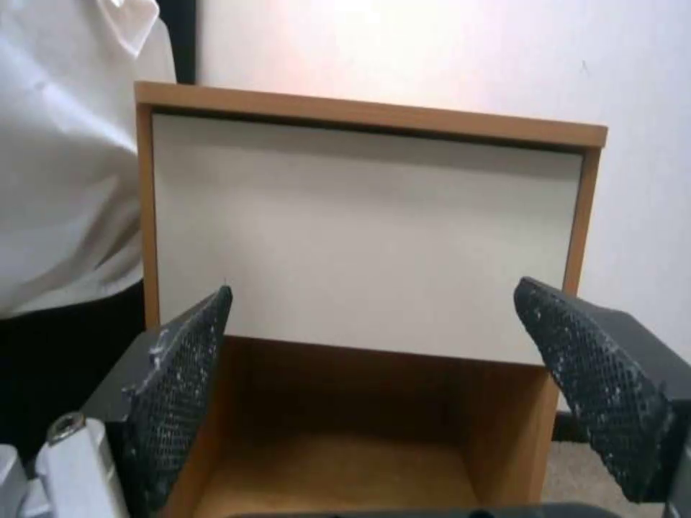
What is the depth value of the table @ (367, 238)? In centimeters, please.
31.5
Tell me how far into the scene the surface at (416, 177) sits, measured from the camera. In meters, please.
0.303
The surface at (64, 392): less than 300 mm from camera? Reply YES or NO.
NO
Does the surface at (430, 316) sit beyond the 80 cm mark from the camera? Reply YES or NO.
NO
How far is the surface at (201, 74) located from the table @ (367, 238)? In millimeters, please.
450
